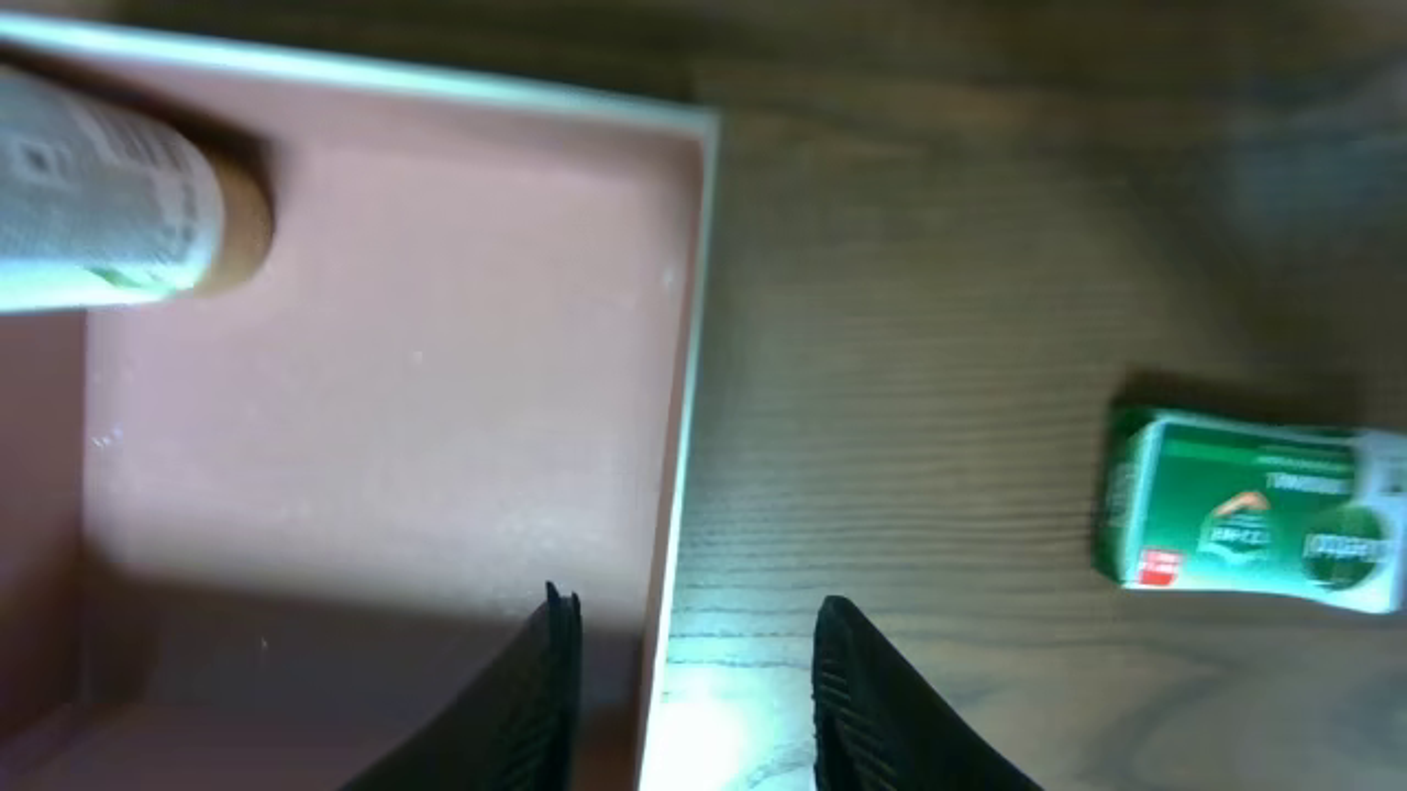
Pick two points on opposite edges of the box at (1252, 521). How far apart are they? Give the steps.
Physical size ≈ 5.1 cm
Edges: (1245, 590), (1262, 424)
Apparent size = sqrt((1262 - 1245)^2 + (590 - 424)^2) = 167 px
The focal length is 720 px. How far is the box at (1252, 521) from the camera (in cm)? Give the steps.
Depth = focal length * physical size / apparent size = 720 * 5.1 / 167 = 22.0 cm
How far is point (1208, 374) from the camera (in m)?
0.237
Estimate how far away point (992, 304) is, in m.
0.232
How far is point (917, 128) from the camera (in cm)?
22.5
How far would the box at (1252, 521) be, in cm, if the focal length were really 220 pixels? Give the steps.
Depth = focal length * physical size / apparent size = 220 * 5.1 / 167 = 6.7 cm
